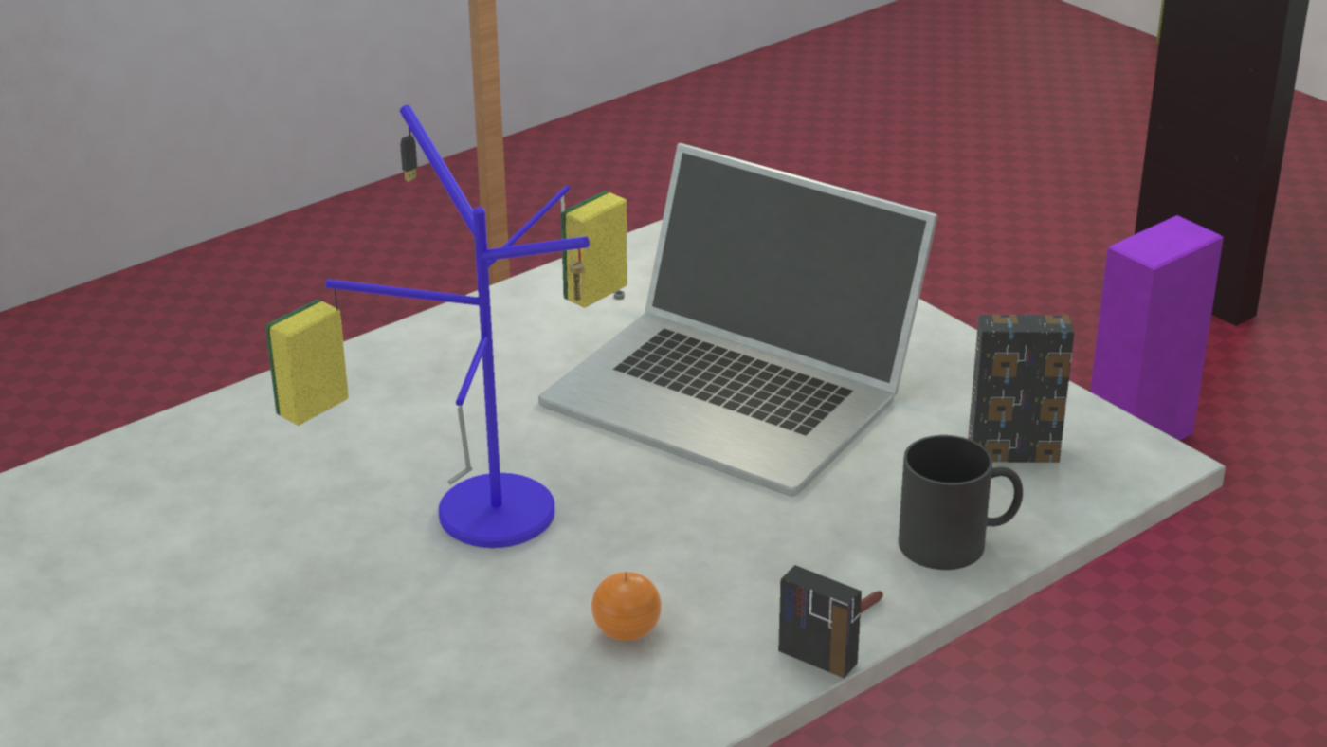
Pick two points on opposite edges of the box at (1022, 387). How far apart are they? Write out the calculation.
True size ≈ 10.5 cm
Edges: (972, 383), (1067, 391)
Apparent size = √((1067 − 972)² + (391 − 383)²) = 95 px
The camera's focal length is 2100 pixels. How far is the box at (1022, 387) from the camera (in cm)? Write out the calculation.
Distance from the camera = focal length × true size / apparent size = 2100 × 10.5 / 95 = 232.1 cm
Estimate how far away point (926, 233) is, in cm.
239.6
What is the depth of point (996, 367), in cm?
227.2
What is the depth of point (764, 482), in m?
2.296
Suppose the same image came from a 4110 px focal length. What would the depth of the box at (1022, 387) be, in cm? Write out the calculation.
Distance from the camera = focal length × true size / apparent size = 4110 × 10.5 / 95 = 454.3 cm
